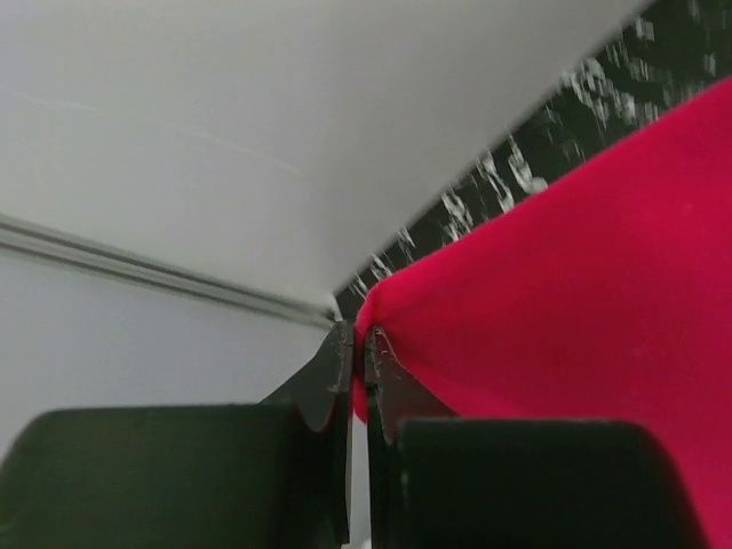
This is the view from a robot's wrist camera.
What distance separates the spot at (444, 114) from the camera? Report lengths in m. Number only.
0.591
Checking: how far is the spot at (280, 79) from my camera right now? Report lengths in m. Number only.
0.479
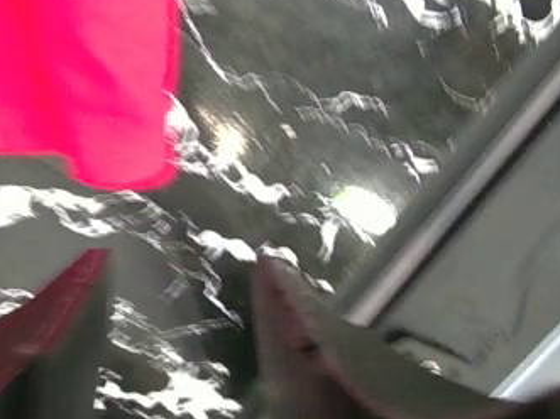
What distance separates the spot at (205, 46) from the camera? Report lengths in m. Number only.
0.264
Checking: how far is the spot at (356, 36) from my camera right now? Report lengths in m. Number only.
0.286
